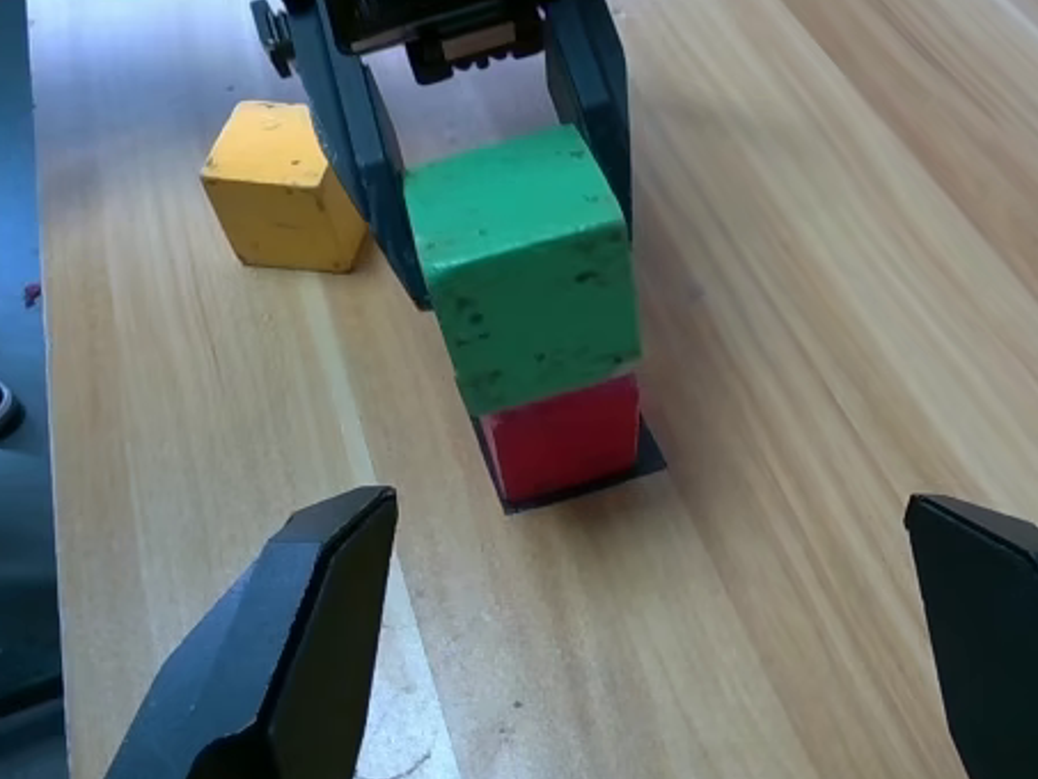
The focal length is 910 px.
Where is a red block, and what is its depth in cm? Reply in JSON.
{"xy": [569, 436], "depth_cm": 23.9}
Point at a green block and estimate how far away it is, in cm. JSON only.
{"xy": [523, 262], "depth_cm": 17.4}
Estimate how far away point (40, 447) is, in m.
1.169
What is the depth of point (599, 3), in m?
0.207
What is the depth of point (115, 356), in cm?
29.1
